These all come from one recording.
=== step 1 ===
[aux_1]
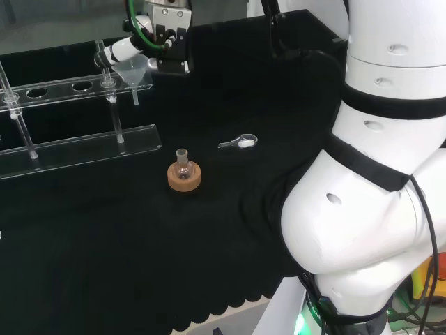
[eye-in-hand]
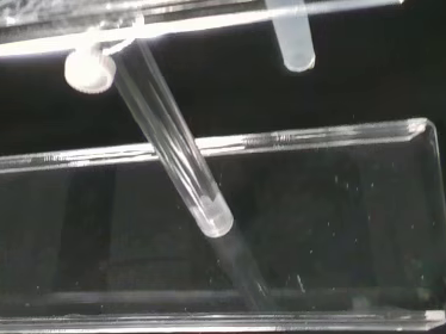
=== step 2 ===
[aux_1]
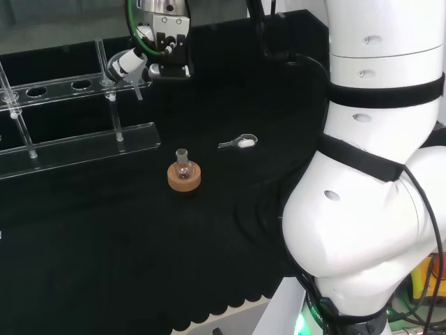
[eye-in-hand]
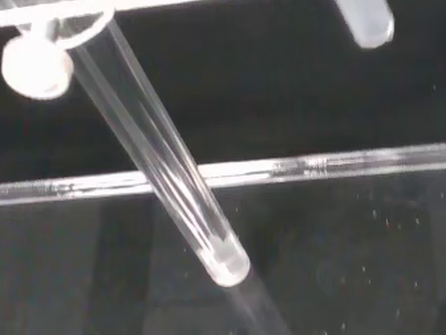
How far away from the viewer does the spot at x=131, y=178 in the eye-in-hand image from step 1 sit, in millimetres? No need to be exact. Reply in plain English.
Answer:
The distance between the lens and the spot at x=131, y=178 in the eye-in-hand image from step 1 is 366 mm.
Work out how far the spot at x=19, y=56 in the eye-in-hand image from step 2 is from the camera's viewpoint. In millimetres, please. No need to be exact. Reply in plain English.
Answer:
The spot at x=19, y=56 in the eye-in-hand image from step 2 appears at a camera distance of 171 mm.
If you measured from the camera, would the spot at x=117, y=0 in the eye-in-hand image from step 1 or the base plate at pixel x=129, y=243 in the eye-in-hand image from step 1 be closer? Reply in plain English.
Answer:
Comparing the spot at x=117, y=0 in the eye-in-hand image from step 1 and the base plate at pixel x=129, y=243 in the eye-in-hand image from step 1, the smaller distance from the camera belongs to the spot at x=117, y=0 in the eye-in-hand image from step 1.
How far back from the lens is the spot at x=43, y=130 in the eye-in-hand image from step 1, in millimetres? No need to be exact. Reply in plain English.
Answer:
The camera is separated from the spot at x=43, y=130 in the eye-in-hand image from step 1 by 401 mm.
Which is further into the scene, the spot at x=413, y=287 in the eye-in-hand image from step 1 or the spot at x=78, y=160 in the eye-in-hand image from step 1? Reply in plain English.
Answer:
Ranking the spot at x=413, y=287 in the eye-in-hand image from step 1 and the spot at x=78, y=160 in the eye-in-hand image from step 1 by depth, the farther comes out as the spot at x=78, y=160 in the eye-in-hand image from step 1.
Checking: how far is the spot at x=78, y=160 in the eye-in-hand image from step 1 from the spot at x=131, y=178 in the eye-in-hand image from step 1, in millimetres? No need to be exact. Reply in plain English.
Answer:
A string stretched from the spot at x=78, y=160 in the eye-in-hand image from step 1 to the spot at x=131, y=178 in the eye-in-hand image from step 1 would measure 35 mm.
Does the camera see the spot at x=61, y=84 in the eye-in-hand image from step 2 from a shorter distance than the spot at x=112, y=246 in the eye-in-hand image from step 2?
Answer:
yes
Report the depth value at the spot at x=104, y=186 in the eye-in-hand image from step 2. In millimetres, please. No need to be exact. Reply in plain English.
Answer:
The depth at the spot at x=104, y=186 in the eye-in-hand image from step 2 is 348 mm.
